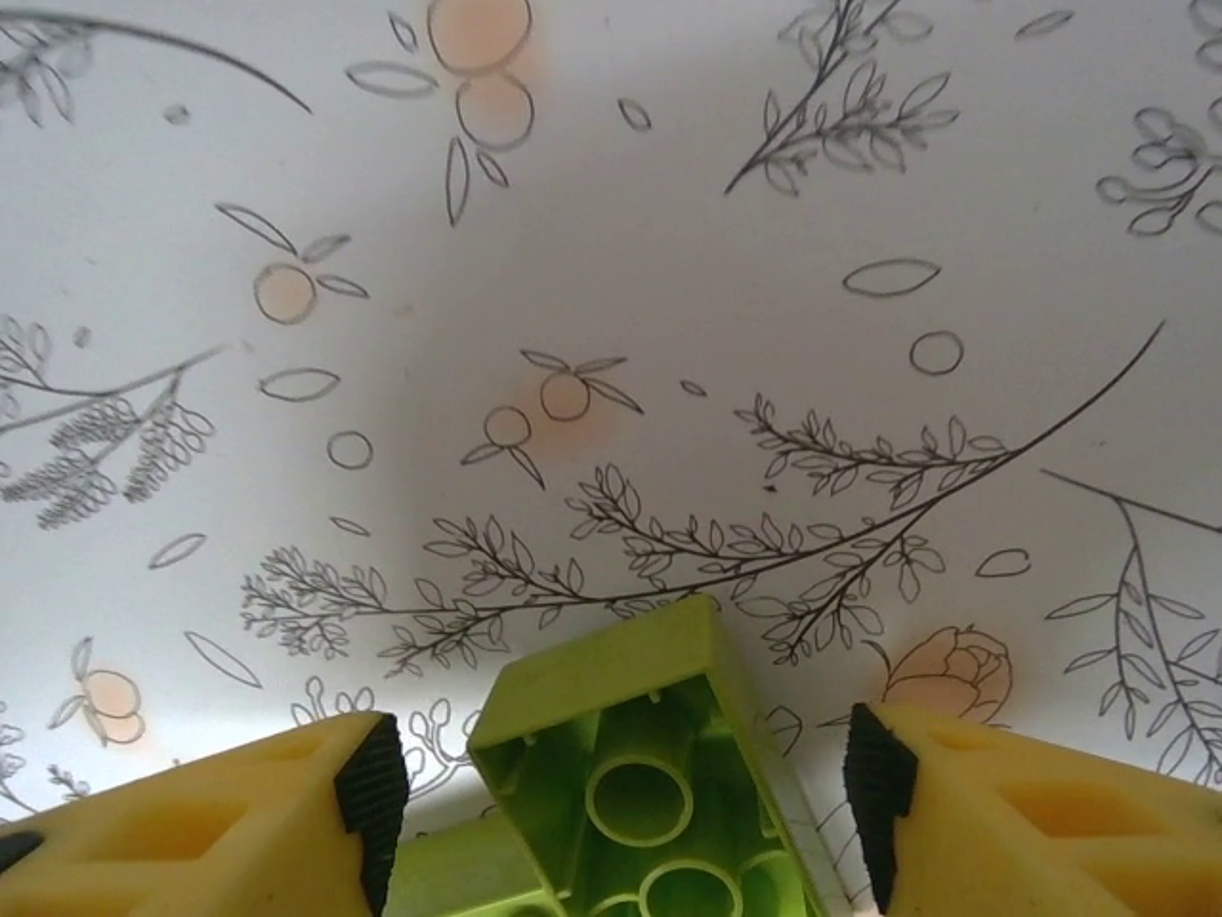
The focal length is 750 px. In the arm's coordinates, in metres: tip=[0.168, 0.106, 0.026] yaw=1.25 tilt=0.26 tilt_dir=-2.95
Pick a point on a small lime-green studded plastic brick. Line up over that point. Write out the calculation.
Small lime-green studded plastic brick: pixel (615, 705)
Going straight down, the gripper lands at: (626, 742)
Error right in the image ≈ -0.001 m
Error up in the image ≈ 0.004 m
Image right, in the arm's axes = (cos(yaw), sin(yaw)) = (cos(1.25), sin(1.25)) = (0.315, 0.949)
Image up, in the arm's axes = (-sin(yaw), cos(yaw)) = (-0.949, 0.315)
Move = error right × image right + error up × image up = -0.001 × (0.315, 0.949) + 0.004 × (-0.949, 0.315) = (-0.004, 0.000) m
New position = tip + move = (0.168, 0.106) + (-0.004, 0.000) = (0.164, 0.106) m
Distance to move = √((-0.004)² + 0.000²) = 0.004 m
Lined up to begin with (within 0.02 m)? 0.004 < 0.02, so yes
